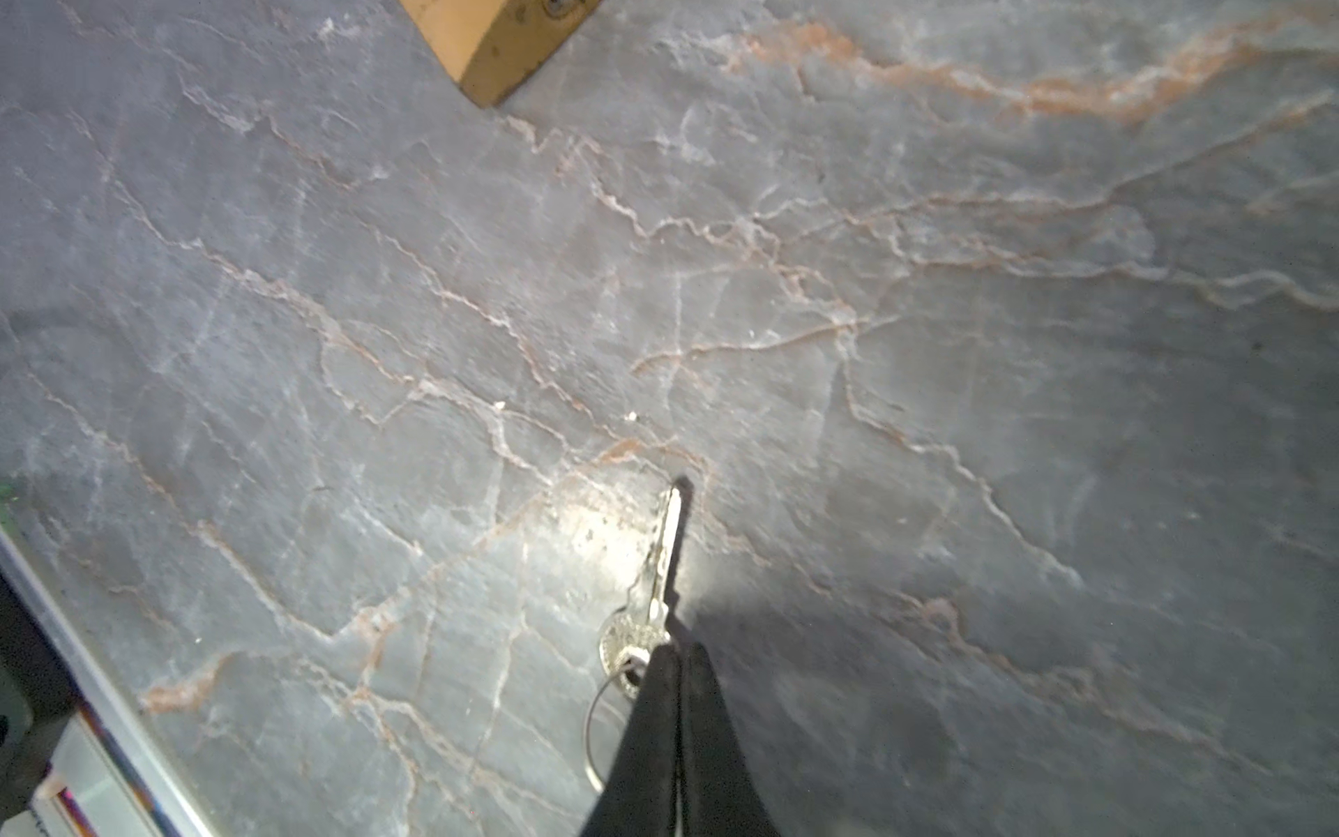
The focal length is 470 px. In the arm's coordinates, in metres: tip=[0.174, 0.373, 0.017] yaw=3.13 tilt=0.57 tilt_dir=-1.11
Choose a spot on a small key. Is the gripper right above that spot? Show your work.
Small key: pixel (663, 559)
Where the gripper would land: (680, 654)
Offset right in the image ≈ -0.003 m
Offset up in the image ≈ 0.019 m
Image right, in the arm's axes = (cos(yaw), sin(yaw)) = (cos(3.13), sin(3.13)) = (-1.000, 0.012)
Image up, in the arm's axes = (-sin(yaw), cos(yaw)) = (-0.012, -1.000)
Move = offset right × image right + offset up × image up = -0.003 × (-1.000, 0.012) + 0.019 × (-0.012, -1.000) = (0.003, -0.019) m
New position = tip + move = (0.174, 0.373) + (0.003, -0.019) = (0.177, 0.354) m
Distance to move = √(0.003² + (-0.019)²) = 0.019 m
Lined up (within 0.02 m)? 0.019 < 0.02, so yes
